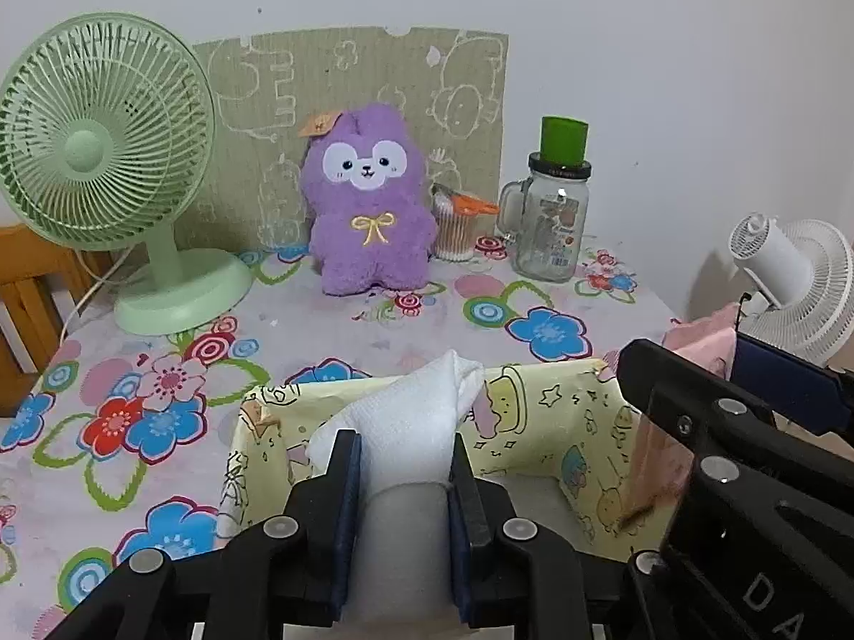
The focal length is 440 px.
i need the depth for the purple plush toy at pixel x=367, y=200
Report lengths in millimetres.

440 millimetres

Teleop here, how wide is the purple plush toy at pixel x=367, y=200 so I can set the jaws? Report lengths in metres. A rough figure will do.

0.14 metres

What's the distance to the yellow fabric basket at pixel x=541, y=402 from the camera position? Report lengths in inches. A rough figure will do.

9 inches

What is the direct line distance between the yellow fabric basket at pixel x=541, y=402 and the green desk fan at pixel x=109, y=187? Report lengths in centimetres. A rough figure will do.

35 centimetres

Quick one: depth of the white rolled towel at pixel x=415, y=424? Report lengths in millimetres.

108 millimetres

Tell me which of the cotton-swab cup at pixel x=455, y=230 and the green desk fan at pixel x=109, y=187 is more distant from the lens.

The cotton-swab cup

